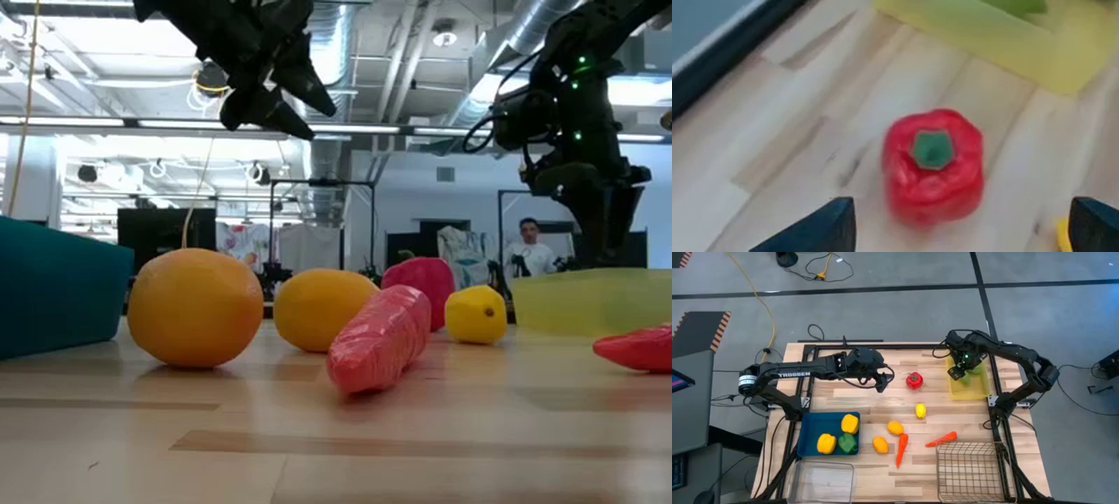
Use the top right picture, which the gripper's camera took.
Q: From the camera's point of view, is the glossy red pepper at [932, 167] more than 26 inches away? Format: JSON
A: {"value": false}
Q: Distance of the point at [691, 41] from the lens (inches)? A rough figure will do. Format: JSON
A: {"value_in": 64}
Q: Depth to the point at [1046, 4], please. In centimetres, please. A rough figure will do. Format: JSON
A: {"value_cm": 48}
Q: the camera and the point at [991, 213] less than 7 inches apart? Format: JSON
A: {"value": false}
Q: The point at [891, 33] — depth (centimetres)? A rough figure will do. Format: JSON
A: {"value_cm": 46}
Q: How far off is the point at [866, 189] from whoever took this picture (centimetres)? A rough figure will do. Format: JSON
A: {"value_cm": 35}
